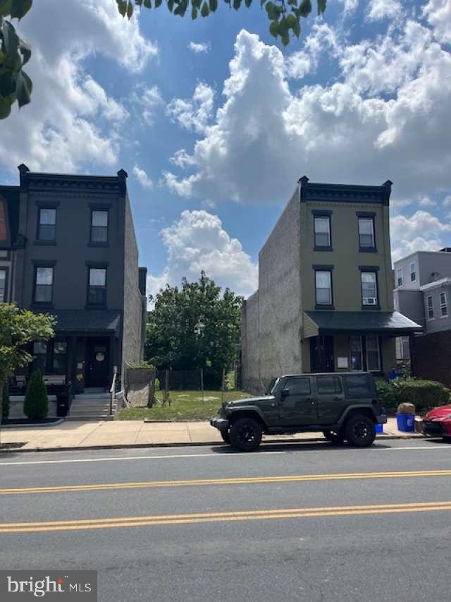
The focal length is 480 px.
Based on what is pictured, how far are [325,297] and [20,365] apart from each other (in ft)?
48.0

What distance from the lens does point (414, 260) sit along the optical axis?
41.1 meters

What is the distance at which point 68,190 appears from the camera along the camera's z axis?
77.6 ft

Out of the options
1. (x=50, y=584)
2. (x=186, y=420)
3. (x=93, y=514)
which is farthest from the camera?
(x=186, y=420)

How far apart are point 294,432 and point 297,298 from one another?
12498mm

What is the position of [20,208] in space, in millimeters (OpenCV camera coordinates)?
(-9818, -4427, 23156)

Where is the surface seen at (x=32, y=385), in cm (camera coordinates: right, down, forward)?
(-724, 318, 1814)

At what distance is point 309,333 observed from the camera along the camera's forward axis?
22.3 m

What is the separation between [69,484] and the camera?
8422mm

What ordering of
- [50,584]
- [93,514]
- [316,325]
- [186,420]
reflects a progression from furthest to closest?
[316,325] > [186,420] > [93,514] > [50,584]

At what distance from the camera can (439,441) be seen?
13.7 m

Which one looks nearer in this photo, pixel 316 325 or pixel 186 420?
pixel 186 420

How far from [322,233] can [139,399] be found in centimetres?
1210

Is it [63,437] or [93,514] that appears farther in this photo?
[63,437]

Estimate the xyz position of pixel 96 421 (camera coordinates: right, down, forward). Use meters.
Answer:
(-5.03, 4.68, 18.77)

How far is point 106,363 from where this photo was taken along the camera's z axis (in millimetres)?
23766

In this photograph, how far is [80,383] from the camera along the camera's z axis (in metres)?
22.5

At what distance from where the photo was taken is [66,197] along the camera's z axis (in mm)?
23703

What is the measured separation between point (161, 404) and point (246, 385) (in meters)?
15.7

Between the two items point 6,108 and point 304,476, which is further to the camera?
point 304,476

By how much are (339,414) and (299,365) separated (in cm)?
1126

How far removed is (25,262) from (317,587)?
2190cm

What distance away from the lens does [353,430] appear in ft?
40.8
